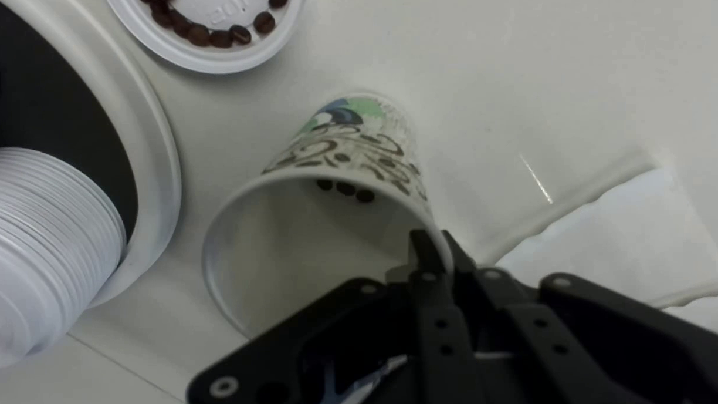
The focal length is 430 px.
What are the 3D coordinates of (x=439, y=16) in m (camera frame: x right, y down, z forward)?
(0.038, -0.088, 0.204)

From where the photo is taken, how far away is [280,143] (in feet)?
0.794

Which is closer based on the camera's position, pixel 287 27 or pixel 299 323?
pixel 299 323

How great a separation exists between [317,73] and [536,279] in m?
0.194

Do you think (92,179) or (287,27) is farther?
(92,179)

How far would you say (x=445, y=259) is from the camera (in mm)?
140

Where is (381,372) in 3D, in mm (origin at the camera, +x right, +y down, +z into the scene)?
(6, 48, 120)

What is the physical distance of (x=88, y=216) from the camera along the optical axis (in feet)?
0.741

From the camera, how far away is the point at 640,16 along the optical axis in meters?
0.201

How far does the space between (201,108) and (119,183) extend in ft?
0.196

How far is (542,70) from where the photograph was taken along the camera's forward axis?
0.708 ft

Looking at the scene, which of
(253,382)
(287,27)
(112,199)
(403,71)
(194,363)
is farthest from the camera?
(194,363)

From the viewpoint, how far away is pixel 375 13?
0.671ft

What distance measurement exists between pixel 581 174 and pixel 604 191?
20 mm

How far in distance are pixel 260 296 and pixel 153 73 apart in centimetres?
13.1

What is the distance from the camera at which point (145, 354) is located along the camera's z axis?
13.73 inches

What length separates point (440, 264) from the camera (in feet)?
0.451
